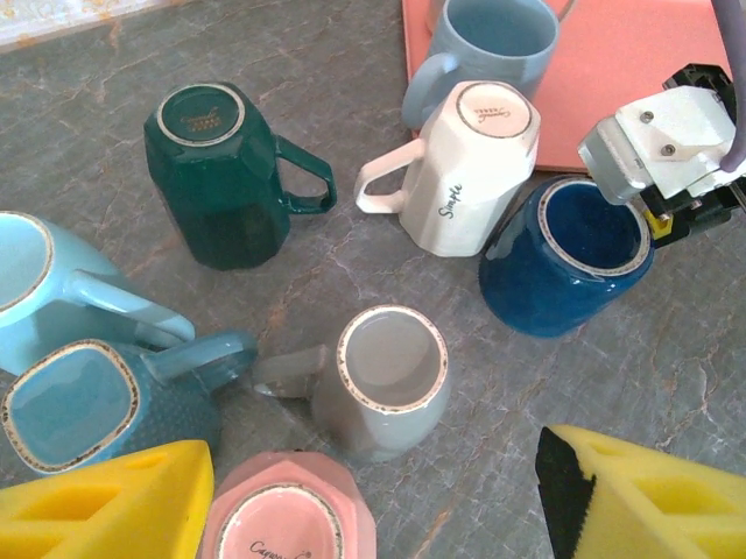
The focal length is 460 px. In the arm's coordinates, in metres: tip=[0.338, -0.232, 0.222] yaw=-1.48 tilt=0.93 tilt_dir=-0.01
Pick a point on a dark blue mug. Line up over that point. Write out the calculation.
Dark blue mug: at (565, 256)
Spot straight below the gripper: (341, 481)
Gap right in the image ≈ 0.127 m
Gap up in the image ≈ 0.121 m
Image right, in the arm's axes = (cos(yaw), sin(yaw)) = (cos(-1.48), sin(-1.48)) = (0.091, -0.996)
Image up, in the arm's axes = (-sin(yaw), cos(yaw)) = (0.996, 0.091)
Move = gap right × image right + gap up × image up = 0.127 × (0.091, -0.996) + 0.121 × (0.996, 0.091) = (0.132, -0.115) m
New position = tip + move = (0.338, -0.232) + (0.132, -0.115) = (0.470, -0.347) m
Distance to move = √(0.132² + (-0.115)²) = 0.175 m
Lined up before the move (within 0.02 m)? 0.175 ≥ 0.02, so no
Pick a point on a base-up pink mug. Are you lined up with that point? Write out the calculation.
Base-up pink mug: at (291, 524)
Spot straight below the gripper: (341, 481)
Gap right in the image ≈ -0.018 m
Gap up in the image ≈ -0.015 m
Image right, in the arm's axes = (cos(yaw), sin(yaw)) = (cos(-1.48), sin(-1.48)) = (0.091, -0.996)
Image up, in the arm's axes = (-sin(yaw), cos(yaw)) = (0.996, 0.091)
Move = gap right × image right + gap up × image up = -0.018 × (0.091, -0.996) + (-0.015) × (0.996, 0.091) = (-0.017, 0.017) m
New position = tip + move = (0.338, -0.232) + (-0.017, 0.017) = (0.321, -0.215) m
Distance to move = √((-0.017)² + 0.017²) = 0.024 m
Lined up (within 0.02 m)? 0.024 ≥ 0.02, so no
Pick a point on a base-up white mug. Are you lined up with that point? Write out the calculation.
Base-up white mug: at (466, 163)
Spot straight below the gripper: (341, 481)
Gap right in the image ≈ 0.070 m
Gap up in the image ≈ 0.174 m
Image right, in the arm's axes = (cos(yaw), sin(yaw)) = (cos(-1.48), sin(-1.48)) = (0.091, -0.996)
Image up, in the arm's axes = (-sin(yaw), cos(yaw)) = (0.996, 0.091)
Move = gap right × image right + gap up × image up = 0.070 × (0.091, -0.996) + 0.174 × (0.996, 0.091) = (0.180, -0.054) m
New position = tip + move = (0.338, -0.232) + (0.180, -0.054) = (0.518, -0.286) m
Distance to move = √(0.180² + (-0.054)²) = 0.188 m
Lined up (within 0.02 m)? 0.188 ≥ 0.02, so no
